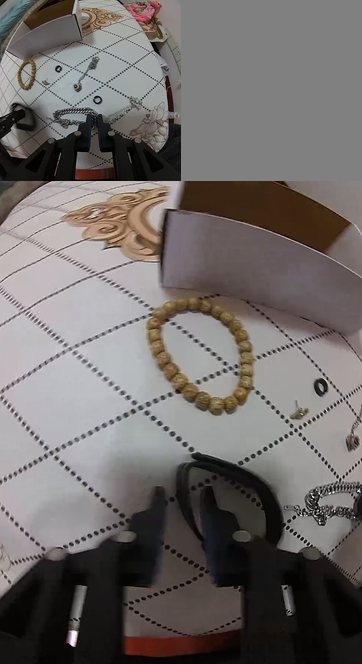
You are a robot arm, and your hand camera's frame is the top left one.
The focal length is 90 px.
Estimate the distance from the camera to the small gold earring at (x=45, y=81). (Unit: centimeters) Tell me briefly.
Around 14.9 centimeters.
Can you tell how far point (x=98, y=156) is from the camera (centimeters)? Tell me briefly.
11.6 centimeters from the camera.
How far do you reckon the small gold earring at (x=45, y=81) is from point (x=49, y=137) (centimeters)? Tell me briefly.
roughly 10.6 centimeters
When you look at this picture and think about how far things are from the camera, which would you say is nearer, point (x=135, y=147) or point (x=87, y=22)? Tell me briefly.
Going with point (x=135, y=147).
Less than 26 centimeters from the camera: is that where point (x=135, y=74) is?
Yes.
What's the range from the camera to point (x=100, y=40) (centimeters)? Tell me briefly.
Roughly 15.4 centimeters from the viewpoint.
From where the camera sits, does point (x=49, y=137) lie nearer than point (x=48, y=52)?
Yes.
